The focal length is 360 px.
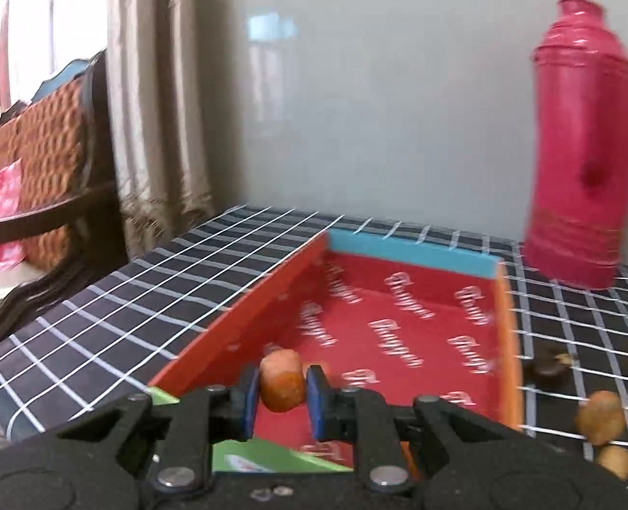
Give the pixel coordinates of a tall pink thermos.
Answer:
(583, 154)

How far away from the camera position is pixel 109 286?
367mm

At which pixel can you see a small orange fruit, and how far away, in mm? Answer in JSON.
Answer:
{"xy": [281, 387], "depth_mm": 131}

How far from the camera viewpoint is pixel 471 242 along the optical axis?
0.472m

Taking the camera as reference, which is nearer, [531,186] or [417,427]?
[417,427]

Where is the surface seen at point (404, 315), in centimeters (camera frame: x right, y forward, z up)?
(8.0, 30.4, -5.1)

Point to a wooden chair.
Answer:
(18, 212)

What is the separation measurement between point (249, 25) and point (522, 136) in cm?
50.0

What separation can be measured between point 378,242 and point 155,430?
267mm

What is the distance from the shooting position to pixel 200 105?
2.168 ft

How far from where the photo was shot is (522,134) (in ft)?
1.462

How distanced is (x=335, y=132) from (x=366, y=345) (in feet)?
1.345

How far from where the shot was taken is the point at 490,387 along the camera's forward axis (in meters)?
0.206

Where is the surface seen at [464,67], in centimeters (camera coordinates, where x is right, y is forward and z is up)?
(22.8, 45.0, 28.3)

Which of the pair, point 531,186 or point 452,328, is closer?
point 452,328

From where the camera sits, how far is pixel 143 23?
1.593 feet

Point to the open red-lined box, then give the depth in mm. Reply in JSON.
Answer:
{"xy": [409, 299], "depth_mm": 325}

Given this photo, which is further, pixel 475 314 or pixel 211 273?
pixel 211 273

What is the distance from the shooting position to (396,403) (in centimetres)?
20.9

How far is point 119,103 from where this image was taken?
21.63 inches

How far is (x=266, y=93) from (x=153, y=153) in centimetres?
22.6
